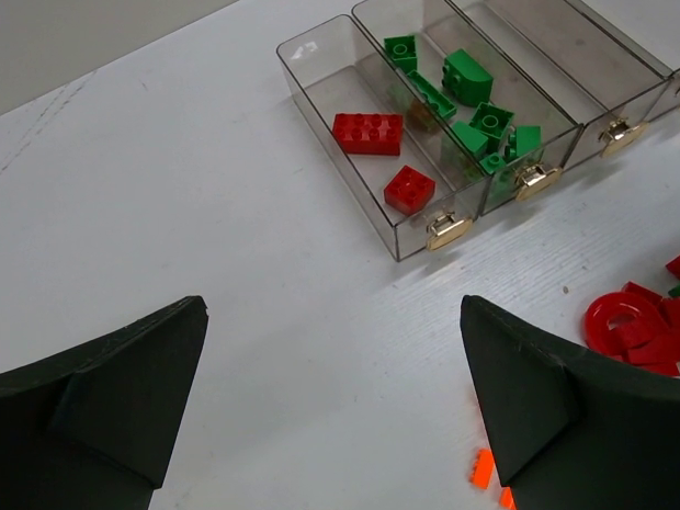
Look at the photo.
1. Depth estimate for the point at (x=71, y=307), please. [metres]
Somewhere near 0.387 metres.
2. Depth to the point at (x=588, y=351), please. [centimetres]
9.2 centimetres or so.
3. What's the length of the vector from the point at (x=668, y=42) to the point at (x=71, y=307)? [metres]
Looks like 0.611 metres.
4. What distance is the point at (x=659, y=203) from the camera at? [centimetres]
Roughly 34.2 centimetres.
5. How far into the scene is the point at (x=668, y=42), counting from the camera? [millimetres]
The camera is 404 millimetres from the point at (x=668, y=42).
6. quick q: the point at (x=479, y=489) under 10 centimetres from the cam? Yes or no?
No
